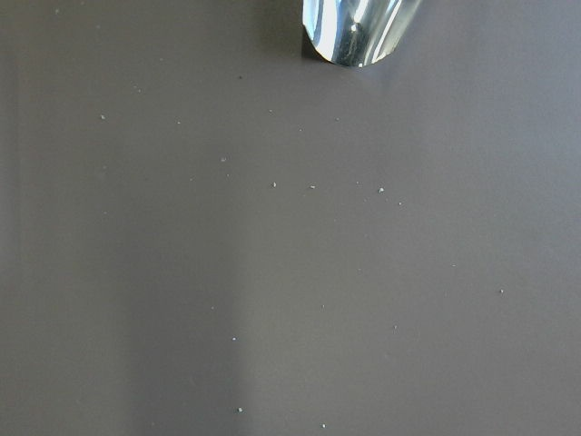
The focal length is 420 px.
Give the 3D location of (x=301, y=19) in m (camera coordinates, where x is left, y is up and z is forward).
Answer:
(-0.008, 0.147, 0.313)

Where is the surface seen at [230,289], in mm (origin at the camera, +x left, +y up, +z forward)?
(47, -56, 323)

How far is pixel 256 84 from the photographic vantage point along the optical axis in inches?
12.42

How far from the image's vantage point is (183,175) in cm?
31.8

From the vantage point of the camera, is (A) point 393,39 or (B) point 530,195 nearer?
(A) point 393,39

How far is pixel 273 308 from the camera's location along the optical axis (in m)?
0.324

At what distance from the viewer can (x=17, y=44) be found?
312 millimetres

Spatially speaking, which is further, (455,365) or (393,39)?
(455,365)

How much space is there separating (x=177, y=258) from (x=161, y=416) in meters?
0.125

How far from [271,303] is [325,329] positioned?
1.81 inches

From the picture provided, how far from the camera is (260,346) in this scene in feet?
1.068

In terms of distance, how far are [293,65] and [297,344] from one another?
21.3 centimetres

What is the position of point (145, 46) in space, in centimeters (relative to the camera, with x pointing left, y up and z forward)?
(10.9, 12.7, 31.3)

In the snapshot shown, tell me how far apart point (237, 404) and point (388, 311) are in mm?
138

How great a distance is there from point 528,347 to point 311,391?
0.173 m

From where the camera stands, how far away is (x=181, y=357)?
1.067 feet

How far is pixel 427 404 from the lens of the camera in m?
0.329

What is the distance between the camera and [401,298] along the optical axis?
325mm

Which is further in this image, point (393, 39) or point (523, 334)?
point (523, 334)

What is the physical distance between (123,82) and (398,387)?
315 millimetres

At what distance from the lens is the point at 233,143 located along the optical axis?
31.8 centimetres
